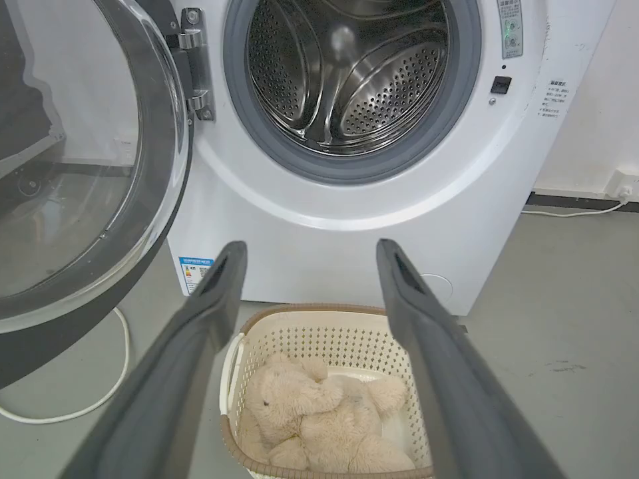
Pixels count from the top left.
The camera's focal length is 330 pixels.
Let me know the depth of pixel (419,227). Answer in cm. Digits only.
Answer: 55.1
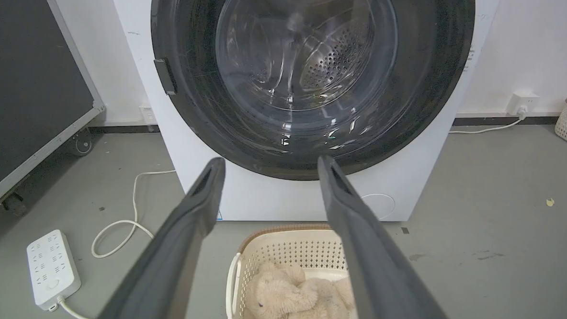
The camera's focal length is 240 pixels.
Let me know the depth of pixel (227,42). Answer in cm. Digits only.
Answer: 40.1
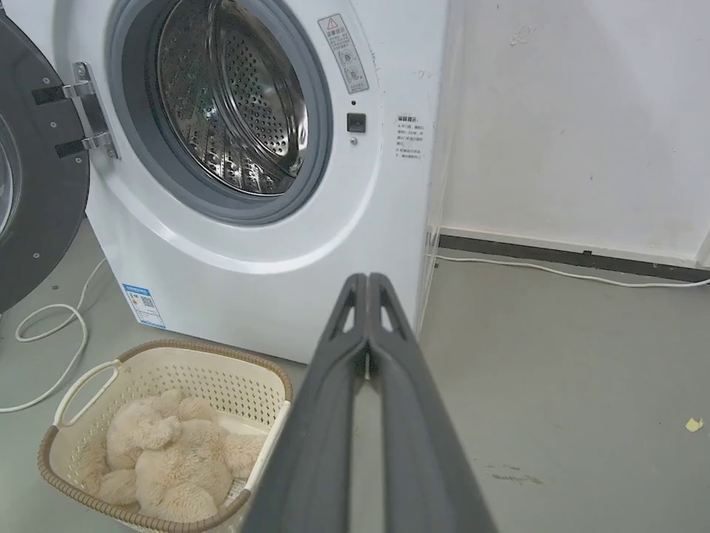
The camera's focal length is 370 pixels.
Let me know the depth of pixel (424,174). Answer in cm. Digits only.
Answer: 41.8
